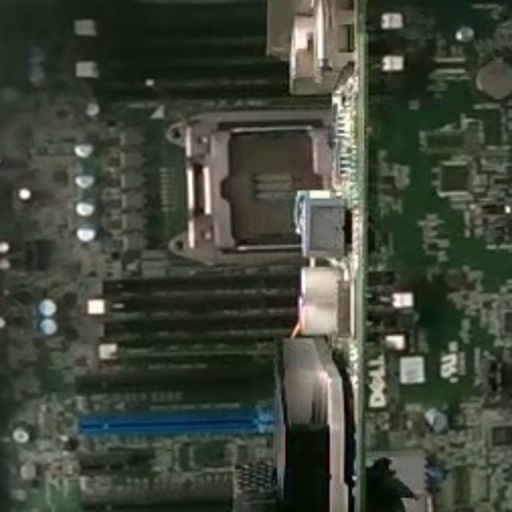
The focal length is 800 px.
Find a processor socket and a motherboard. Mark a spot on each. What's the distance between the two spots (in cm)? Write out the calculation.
Processor socket: pixel (249, 158), depth ≈ 39.6 cm
Motherboard: pixel (124, 284), depth ≈ 39.4 cm
Gap across the image ≈ 8.8 cm
Depth gap = 39.6 − 39.4 = 0.2 cm
Straight-line distance = √(gap across the image² + depth gap²) = √(8.8² + 0.2²) = 8.8 cm
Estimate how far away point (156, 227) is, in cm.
39.7
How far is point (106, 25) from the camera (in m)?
0.387
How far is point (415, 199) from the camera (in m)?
0.402
